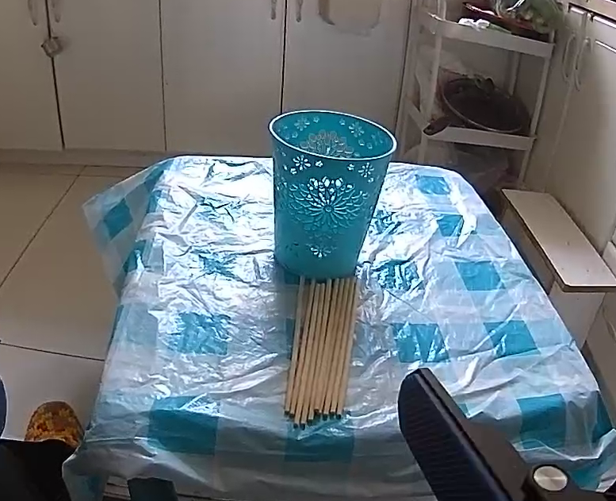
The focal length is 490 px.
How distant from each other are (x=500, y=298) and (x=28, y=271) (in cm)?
108.5

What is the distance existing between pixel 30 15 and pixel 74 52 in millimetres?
196

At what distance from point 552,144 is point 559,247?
0.370 meters

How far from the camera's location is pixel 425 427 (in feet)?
0.341

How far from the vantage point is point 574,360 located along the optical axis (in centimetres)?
46.9

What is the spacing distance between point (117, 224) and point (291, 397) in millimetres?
486

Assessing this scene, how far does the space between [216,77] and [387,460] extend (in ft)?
4.213

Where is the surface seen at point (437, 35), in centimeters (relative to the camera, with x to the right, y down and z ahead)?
(34.7, -52.6, 112.1)

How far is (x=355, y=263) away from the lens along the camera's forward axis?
56.3 centimetres

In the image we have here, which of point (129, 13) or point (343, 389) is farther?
point (129, 13)

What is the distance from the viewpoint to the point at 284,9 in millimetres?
1293

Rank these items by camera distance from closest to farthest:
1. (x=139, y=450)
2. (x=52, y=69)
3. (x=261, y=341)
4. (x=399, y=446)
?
(x=139, y=450), (x=399, y=446), (x=261, y=341), (x=52, y=69)

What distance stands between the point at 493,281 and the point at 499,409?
20.7 centimetres

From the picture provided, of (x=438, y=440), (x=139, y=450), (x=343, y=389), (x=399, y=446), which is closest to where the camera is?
(x=438, y=440)

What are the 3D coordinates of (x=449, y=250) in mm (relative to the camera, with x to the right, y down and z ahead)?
(190, 1, 634)

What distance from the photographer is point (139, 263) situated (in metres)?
0.526

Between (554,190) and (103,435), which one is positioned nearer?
(103,435)

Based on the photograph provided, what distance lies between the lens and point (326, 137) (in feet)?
1.846

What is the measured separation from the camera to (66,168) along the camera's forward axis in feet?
5.041

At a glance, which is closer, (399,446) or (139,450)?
(139,450)

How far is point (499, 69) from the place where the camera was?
1371 millimetres

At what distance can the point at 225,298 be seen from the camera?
506mm

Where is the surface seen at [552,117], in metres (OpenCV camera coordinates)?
(0.699, -0.351, 1.204)
